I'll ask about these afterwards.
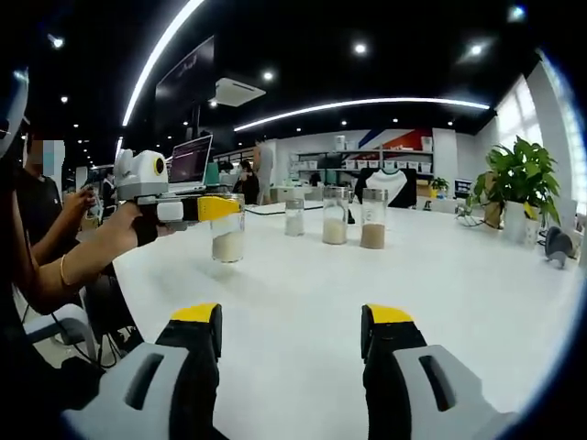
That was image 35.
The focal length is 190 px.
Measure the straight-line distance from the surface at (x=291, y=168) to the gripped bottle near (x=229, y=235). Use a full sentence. In the real scene, the surface at (x=291, y=168) and the gripped bottle near (x=229, y=235) are separated by 5.85 metres, point to point.
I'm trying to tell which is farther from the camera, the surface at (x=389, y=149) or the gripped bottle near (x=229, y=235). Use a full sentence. Looking at the surface at (x=389, y=149) and the gripped bottle near (x=229, y=235), the one further back is the surface at (x=389, y=149).
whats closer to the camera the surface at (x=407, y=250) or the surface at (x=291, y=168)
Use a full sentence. When the surface at (x=407, y=250) and the surface at (x=291, y=168) are compared by distance to the camera, the closer is the surface at (x=407, y=250).
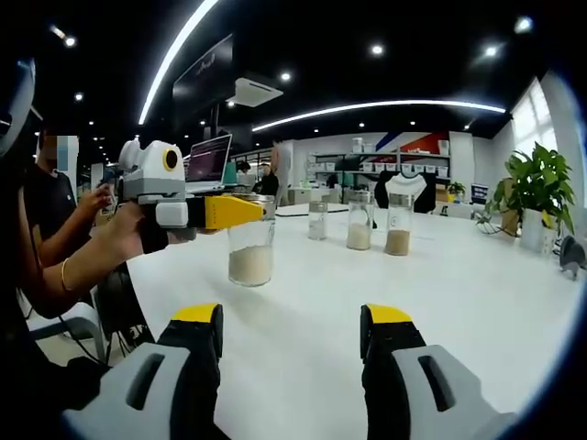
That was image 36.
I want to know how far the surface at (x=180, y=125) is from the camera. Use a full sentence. The range from the camera to the surface at (x=180, y=125) is 0.86 metres.
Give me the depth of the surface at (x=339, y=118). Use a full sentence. From the viewpoint of this photo, the surface at (x=339, y=118) is 4.84 metres away.
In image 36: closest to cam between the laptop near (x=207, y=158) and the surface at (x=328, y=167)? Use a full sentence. The laptop near (x=207, y=158) and the surface at (x=328, y=167) differ in depth, and the closer of them is the laptop near (x=207, y=158).
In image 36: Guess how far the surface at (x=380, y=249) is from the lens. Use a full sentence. The camera sees the surface at (x=380, y=249) at a depth of 0.38 metres.
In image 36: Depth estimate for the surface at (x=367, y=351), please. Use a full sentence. From the lens, the surface at (x=367, y=351) is about 0.07 metres away.
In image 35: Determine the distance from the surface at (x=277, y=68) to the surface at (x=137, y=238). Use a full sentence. In the real scene, the surface at (x=277, y=68) and the surface at (x=137, y=238) are separated by 3.49 metres, point to point.
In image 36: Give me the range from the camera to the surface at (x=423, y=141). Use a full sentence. The depth of the surface at (x=423, y=141) is 3.94 metres.
